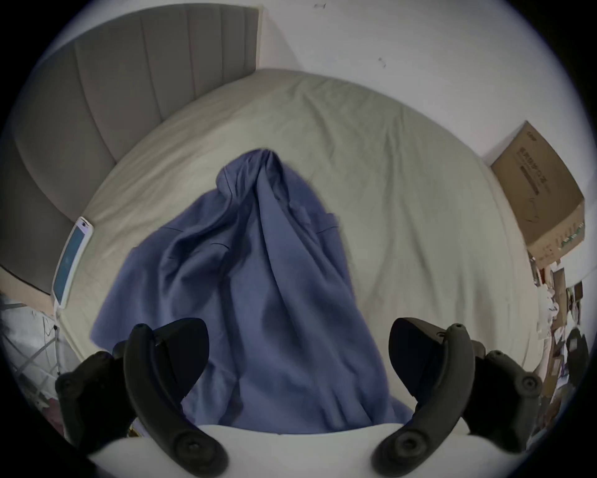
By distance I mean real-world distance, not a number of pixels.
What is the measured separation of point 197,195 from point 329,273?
0.187 metres

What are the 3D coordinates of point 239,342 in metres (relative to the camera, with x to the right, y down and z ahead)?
(-0.055, 0.095, 0.141)

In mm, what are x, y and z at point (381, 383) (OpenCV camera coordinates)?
(84, 146, 127)

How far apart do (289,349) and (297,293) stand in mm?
52

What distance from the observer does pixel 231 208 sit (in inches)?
7.16

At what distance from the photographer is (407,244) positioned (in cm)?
21.3

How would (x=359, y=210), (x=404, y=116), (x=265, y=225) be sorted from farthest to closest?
(x=404, y=116) → (x=359, y=210) → (x=265, y=225)

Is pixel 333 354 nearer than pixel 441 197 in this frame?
Yes

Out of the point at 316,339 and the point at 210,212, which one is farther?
the point at 210,212

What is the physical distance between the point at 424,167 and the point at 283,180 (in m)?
0.344

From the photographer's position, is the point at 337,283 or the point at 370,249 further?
the point at 370,249

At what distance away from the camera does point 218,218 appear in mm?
175

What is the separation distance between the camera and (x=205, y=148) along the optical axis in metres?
0.244

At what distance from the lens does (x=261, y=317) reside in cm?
14.6

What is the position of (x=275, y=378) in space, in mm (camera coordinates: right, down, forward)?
(-21, 124, 126)

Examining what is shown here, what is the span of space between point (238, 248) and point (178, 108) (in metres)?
0.466

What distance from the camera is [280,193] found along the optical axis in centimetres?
21.3

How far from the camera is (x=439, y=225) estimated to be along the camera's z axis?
24.3 centimetres

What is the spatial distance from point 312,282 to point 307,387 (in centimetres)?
10.0

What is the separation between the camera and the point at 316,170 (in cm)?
24.7

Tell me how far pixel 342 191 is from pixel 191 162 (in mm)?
233

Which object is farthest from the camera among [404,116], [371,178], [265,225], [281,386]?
[404,116]

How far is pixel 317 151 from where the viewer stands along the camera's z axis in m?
0.271
